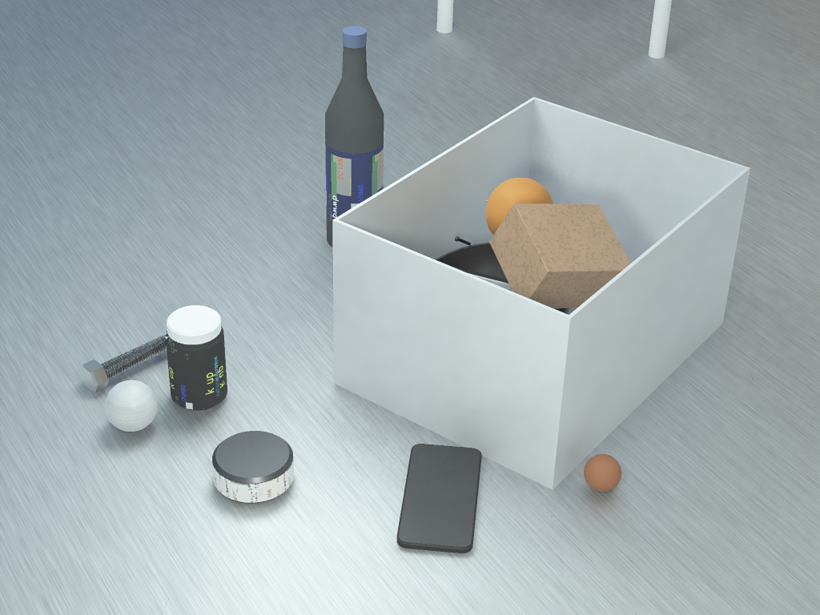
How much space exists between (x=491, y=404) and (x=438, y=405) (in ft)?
0.249

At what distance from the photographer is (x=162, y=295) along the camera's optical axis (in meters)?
1.773

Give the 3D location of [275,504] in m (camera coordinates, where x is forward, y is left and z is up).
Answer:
(1.451, 0.140, -0.205)

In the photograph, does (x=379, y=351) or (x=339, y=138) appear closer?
(x=379, y=351)

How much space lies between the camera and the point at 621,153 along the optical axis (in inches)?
67.80

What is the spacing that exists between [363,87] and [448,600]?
0.704m

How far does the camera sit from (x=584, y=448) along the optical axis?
1511 millimetres

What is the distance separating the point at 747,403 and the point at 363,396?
443 mm

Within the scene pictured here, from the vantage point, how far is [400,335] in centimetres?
151.9

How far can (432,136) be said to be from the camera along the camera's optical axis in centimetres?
215.8

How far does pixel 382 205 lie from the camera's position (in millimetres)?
1566

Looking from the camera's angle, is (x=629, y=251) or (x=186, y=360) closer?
(x=186, y=360)

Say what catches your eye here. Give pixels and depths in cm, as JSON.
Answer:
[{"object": "box", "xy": [558, 252], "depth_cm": 148.3}]

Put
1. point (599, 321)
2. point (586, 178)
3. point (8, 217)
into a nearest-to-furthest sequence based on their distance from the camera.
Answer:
point (599, 321) < point (586, 178) < point (8, 217)

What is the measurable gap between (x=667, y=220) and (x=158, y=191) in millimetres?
732

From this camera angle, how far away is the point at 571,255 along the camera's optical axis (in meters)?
1.488

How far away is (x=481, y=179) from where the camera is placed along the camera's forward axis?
173.0cm

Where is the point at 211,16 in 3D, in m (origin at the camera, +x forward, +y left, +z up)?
(2.539, 0.362, 0.530)
